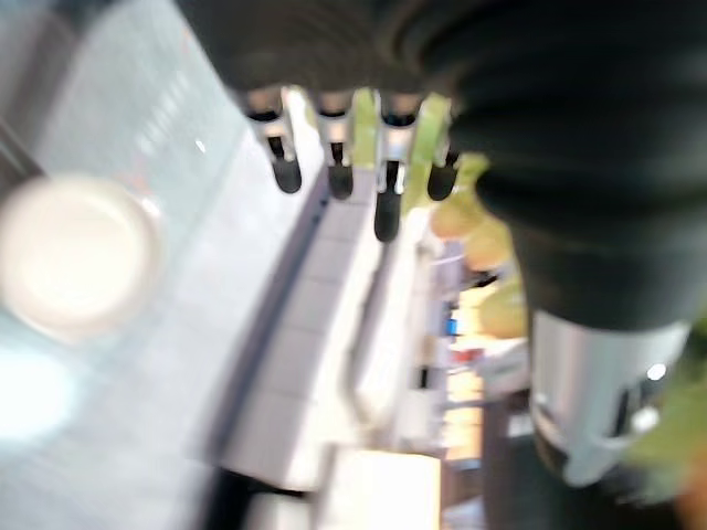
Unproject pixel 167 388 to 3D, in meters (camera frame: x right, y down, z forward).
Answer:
(-0.605, 0.326, 1.092)

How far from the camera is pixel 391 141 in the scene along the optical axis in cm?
13.3

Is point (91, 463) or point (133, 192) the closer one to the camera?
point (133, 192)

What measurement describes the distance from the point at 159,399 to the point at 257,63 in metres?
1.229

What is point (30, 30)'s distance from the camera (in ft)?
1.203

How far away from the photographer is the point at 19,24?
356 mm

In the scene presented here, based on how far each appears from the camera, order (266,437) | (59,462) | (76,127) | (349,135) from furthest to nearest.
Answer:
(266,437) > (59,462) > (76,127) > (349,135)

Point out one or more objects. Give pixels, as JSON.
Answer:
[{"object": "plate", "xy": [72, 260]}]

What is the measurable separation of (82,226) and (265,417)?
3.729 ft

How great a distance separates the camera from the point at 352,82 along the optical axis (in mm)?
76

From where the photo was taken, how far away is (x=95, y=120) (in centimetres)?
44.8

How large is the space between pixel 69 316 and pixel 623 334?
53.2 cm

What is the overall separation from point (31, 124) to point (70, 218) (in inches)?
4.28

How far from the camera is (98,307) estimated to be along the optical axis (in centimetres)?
45.3

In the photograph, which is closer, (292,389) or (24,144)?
(24,144)

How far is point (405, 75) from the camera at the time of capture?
0.244 ft

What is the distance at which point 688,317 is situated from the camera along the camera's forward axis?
0.086m

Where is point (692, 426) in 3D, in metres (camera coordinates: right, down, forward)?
(0.153, 0.065, 0.154)
